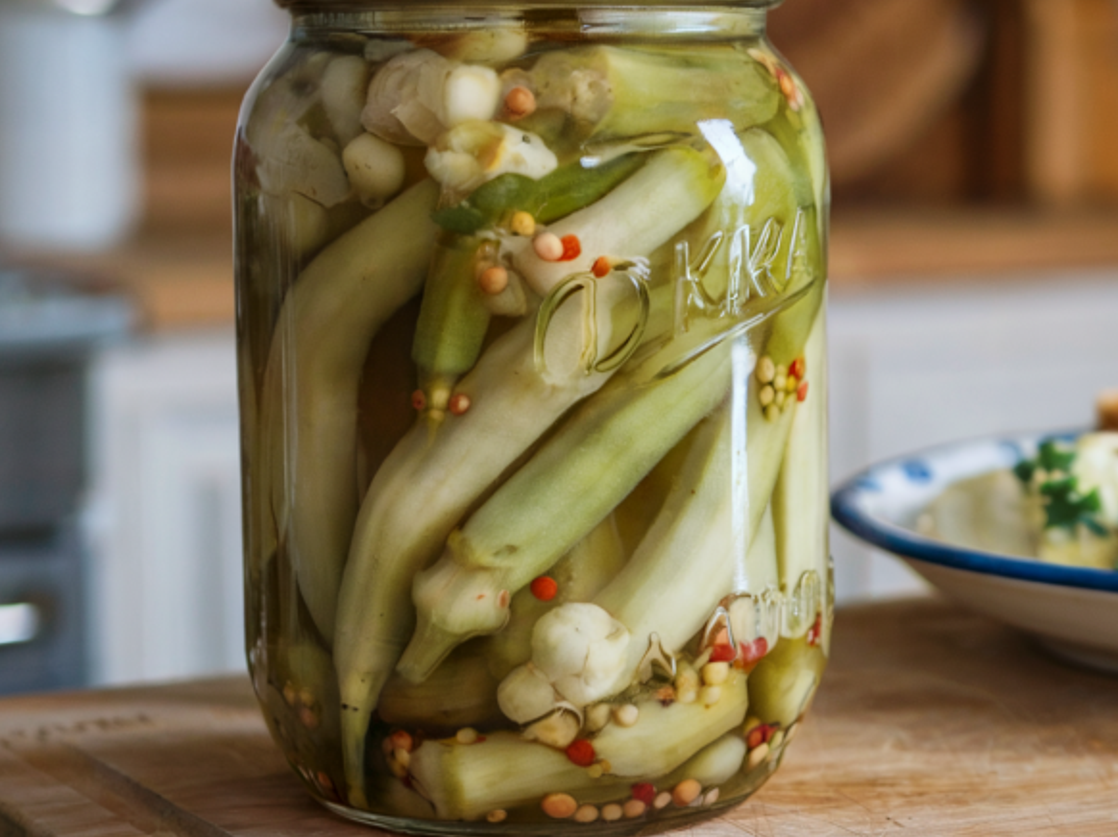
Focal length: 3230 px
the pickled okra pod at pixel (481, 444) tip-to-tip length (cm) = 12.3
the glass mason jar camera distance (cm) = 55.5
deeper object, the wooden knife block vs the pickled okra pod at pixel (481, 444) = wooden knife block
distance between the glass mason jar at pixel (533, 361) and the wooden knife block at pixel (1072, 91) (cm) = 140.9
